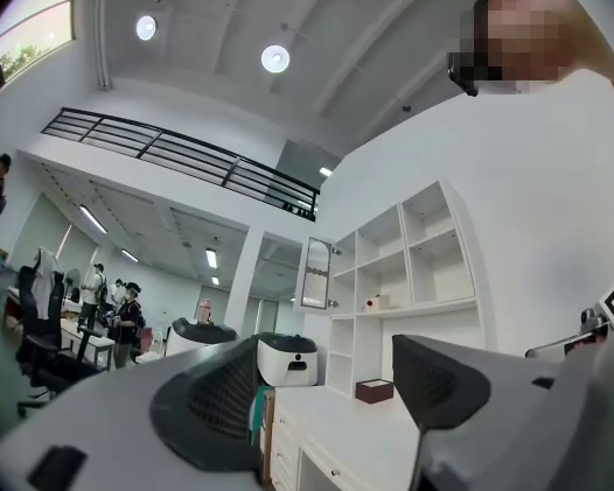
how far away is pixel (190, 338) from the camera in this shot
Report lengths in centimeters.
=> Close to 98.9 cm.
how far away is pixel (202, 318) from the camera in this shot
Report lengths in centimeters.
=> Close to 116.8 cm.
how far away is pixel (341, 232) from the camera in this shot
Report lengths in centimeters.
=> Close to 204.8 cm.
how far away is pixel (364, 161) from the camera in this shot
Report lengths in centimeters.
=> Close to 206.1 cm.
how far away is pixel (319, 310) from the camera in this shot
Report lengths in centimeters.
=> Close to 122.6 cm.
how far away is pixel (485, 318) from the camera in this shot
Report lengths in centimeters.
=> Close to 41.0 cm.
